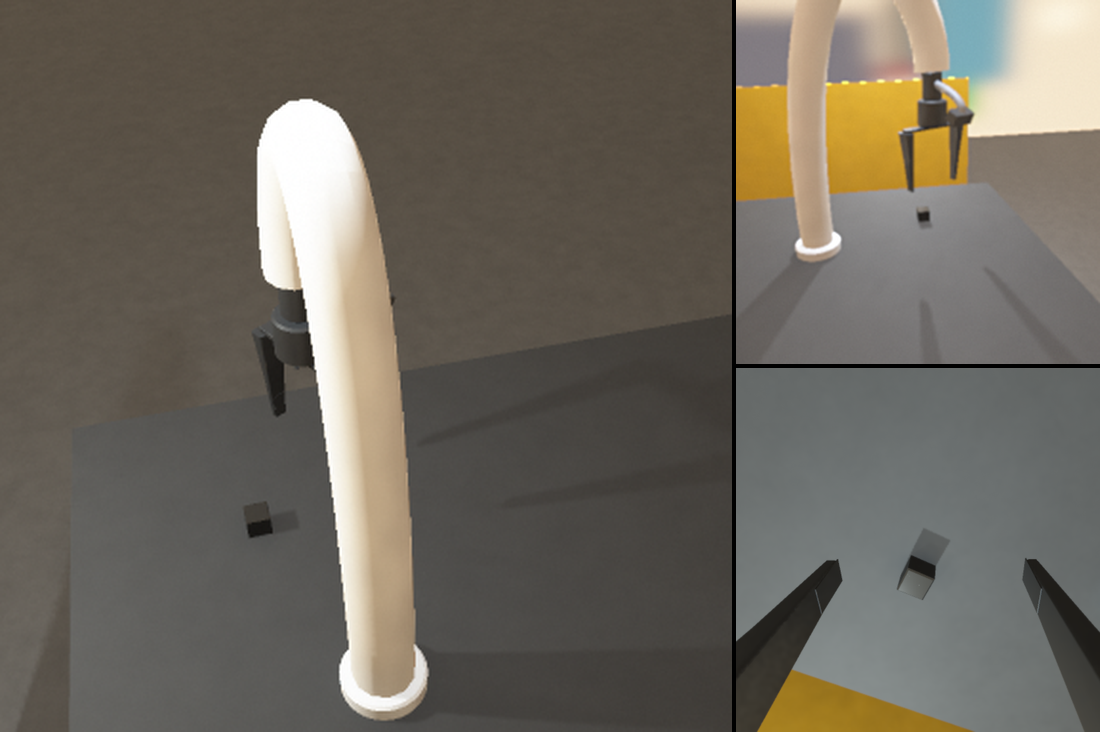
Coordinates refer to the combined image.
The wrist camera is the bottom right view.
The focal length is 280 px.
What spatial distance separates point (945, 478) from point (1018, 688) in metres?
0.31

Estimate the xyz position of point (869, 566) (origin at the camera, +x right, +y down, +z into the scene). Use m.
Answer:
(-0.050, 0.018, 0.310)

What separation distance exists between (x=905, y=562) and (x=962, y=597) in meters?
0.08

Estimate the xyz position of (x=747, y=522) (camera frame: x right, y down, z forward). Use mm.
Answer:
(-167, -27, 299)

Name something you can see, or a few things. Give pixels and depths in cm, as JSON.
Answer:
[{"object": "block", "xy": [916, 577], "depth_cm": 27.6}]

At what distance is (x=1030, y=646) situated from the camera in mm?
343

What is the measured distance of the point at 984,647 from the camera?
0.35 metres

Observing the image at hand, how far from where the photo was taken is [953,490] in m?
0.26

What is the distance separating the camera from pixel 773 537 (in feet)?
1.00

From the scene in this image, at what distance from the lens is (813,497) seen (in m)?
0.28

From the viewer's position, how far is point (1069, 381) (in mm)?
213

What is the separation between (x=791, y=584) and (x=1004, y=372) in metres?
0.29

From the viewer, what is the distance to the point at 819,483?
273 mm

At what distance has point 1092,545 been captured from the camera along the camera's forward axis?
273 millimetres

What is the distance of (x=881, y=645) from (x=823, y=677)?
105 millimetres
